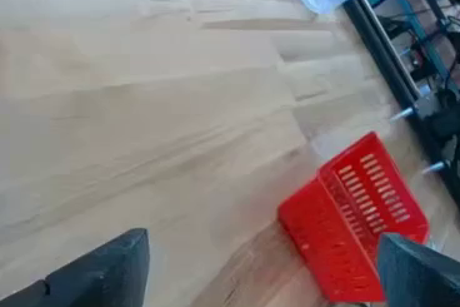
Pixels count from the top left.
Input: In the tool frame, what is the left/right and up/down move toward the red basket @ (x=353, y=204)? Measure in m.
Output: 0.112 m right / 0.108 m down
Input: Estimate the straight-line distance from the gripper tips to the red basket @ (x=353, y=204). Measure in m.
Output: 0.328 m
